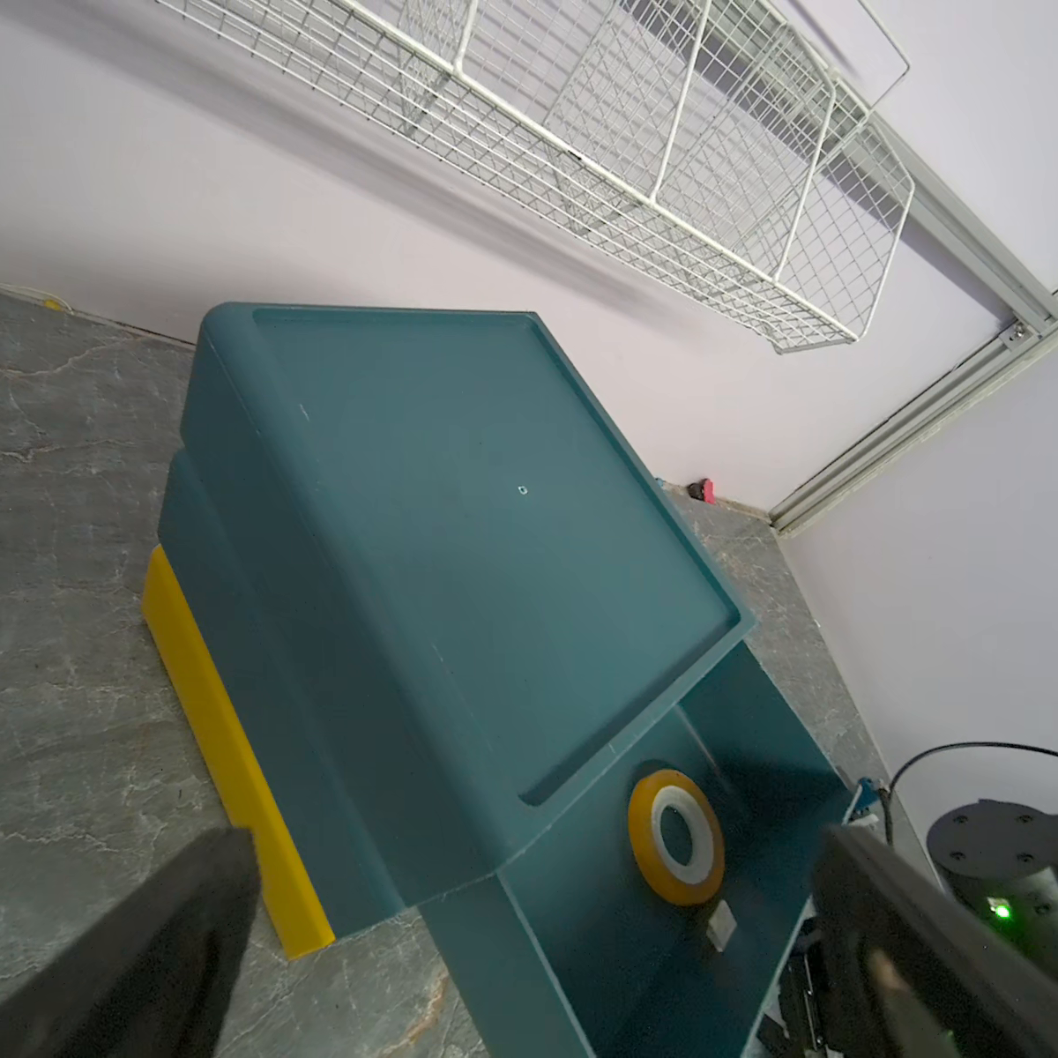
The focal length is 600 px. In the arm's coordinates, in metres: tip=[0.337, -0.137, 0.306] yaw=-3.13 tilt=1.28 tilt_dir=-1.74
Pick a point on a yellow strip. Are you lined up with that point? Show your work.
Yellow strip: at (249, 802)
Going straight down, the gripper lands at: (193, 1032)
Offset right in the picture: about -0.012 m, after correcting for the viewing angle (in raw pixels, the point is right of the landing spot)
Offset up in the picture: about 0.079 m
Picture right, in the arm's axes = (cos(yaw), sin(yaw)) = (cos(-3.13), sin(-3.13)) = (-1.000, -0.012)
Picture up, in the arm's axes = (-sin(yaw), cos(yaw)) = (0.012, -1.000)
Move = offset right * picture right + offset up * picture up = -0.012 * (-1.000, -0.012) + 0.079 * (0.012, -1.000) = (0.013, -0.079) m
Target = tip + move = (0.337, -0.137) + (0.013, -0.079) = (0.350, -0.216) m
Length of the move = sqrt(0.013^2 + (-0.079)^2) = 0.080 m
Lined up (within 0.02 m)? 0.080 >= 0.02, so no
